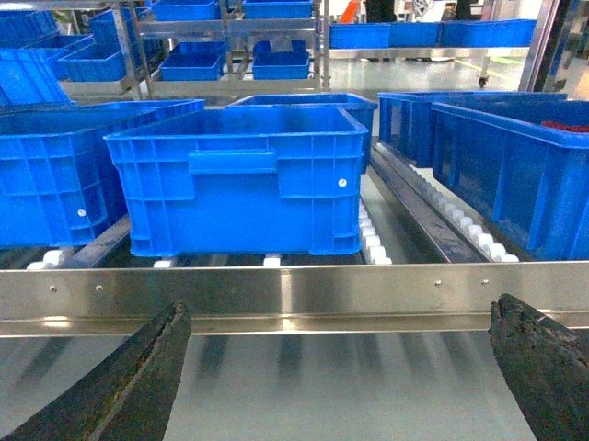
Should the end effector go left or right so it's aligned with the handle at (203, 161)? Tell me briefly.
Left, no doubt.
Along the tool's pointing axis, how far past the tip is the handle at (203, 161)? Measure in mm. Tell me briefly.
Approx. 330 mm.
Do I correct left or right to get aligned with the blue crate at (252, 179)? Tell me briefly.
Looks like left.
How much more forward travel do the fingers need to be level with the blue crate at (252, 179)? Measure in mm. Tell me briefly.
339 mm forward.
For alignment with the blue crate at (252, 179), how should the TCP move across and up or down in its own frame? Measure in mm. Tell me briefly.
You'd move 75 mm left and 103 mm down.
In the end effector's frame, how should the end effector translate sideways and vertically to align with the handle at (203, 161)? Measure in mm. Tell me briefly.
You'd move 129 mm left and 76 mm down.
